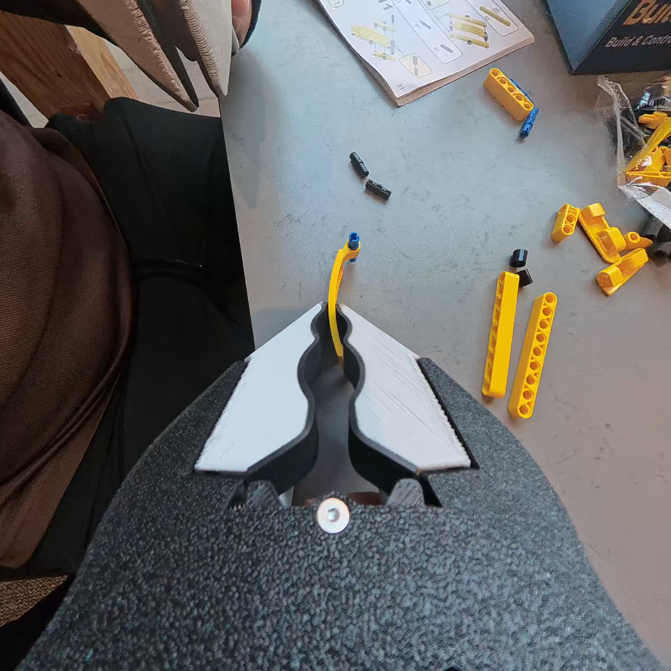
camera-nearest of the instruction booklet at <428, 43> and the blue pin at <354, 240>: The blue pin.
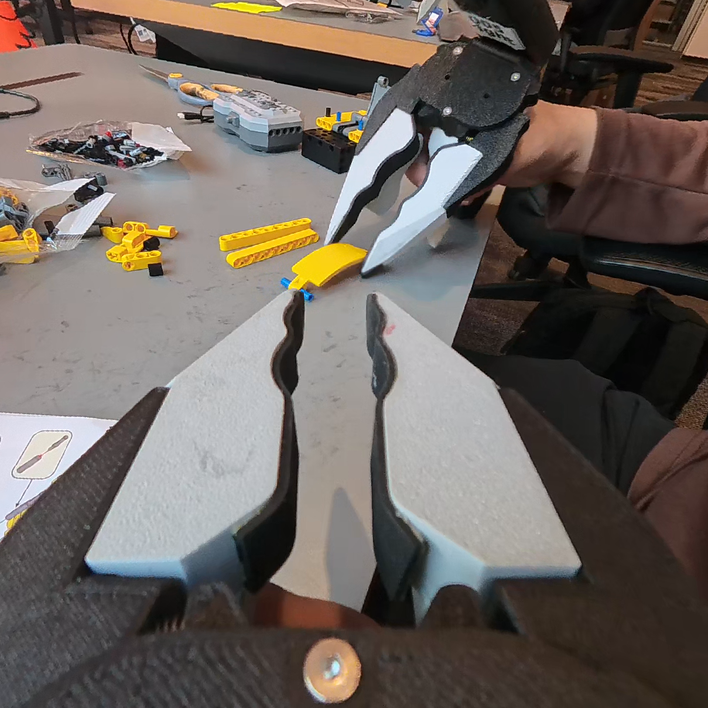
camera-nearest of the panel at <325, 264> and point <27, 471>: Point <27, 471>.
